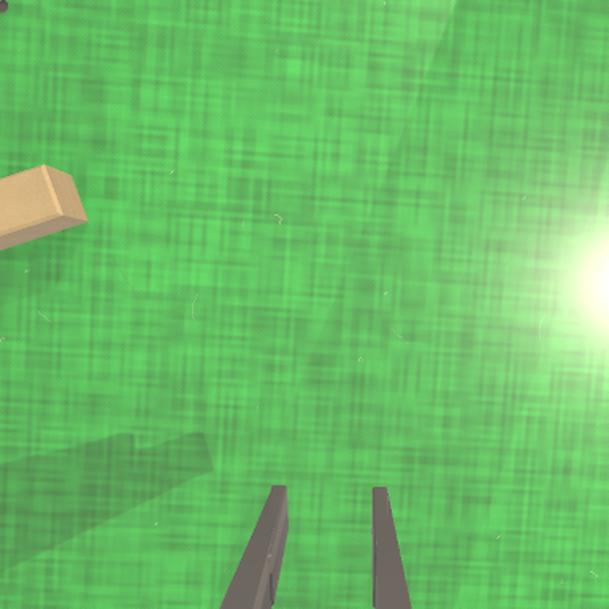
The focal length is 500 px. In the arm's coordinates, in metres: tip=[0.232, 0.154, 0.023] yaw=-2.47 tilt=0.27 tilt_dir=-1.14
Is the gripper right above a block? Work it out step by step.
Block: at (13, 210)
Spot straight below the gripper: (329, 434)
Offset right in the picture ≈ -0.129 m
Offset up in the picture ≈ 0.100 m
Picture right, in the arm's axes = (cos(yaw), sin(yaw)) = (cos(-2.47), sin(-2.47)) = (-0.783, -0.622)
Picture up, in the arm's axes = (-sin(yaw), cos(yaw)) = (0.622, -0.783)
Move = offset right · picture right + offset up · picture up = -0.129 · (-0.783, -0.622) + 0.100 · (0.622, -0.783) = (0.163, 0.002) m
Target = tip + move = (0.232, 0.154) + (0.163, 0.002) = (0.395, 0.156) m
Distance to move = √(0.163² + 0.002²) = 0.163 m
Lined up (within 0.02 m)? 0.163 ≥ 0.02, so no
